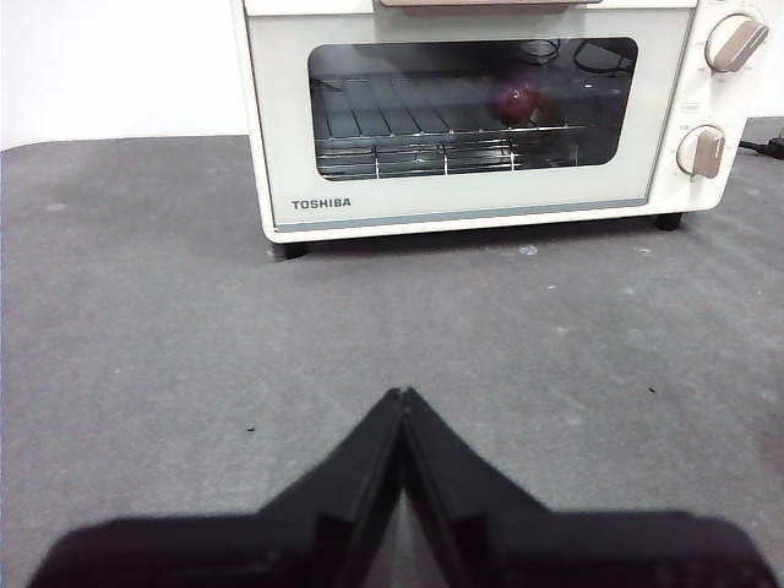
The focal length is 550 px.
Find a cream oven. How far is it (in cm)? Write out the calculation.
Location: (380, 147)
Opposite edges: (250, 127), (742, 127)
Size in the image = 742 − 250 = 492 px
Real size ≈ 34.8 cm
Depth = focal length × real size / size in the image = 550 × 34.8 / 492 = 38.9 cm
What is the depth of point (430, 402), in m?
0.30
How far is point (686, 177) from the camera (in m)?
0.43
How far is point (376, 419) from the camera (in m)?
0.11
